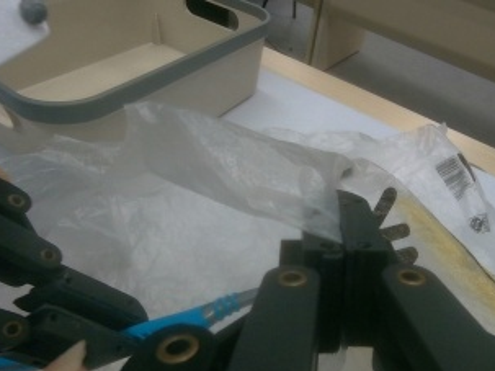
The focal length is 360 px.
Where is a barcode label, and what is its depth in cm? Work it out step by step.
Pixel: (453, 172)
Endpoints: (445, 161), (464, 189)
Size in pixels = √((464 − 445)² + (189 − 161)²) = 34 px
Real size ≈ 3.0 cm
Distance = focal length × real size ÷ size in pixels = 360 × 3.0 ÷ 34 = 31.8 cm
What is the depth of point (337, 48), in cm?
196.1
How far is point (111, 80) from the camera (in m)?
0.403
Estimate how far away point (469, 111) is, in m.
1.968
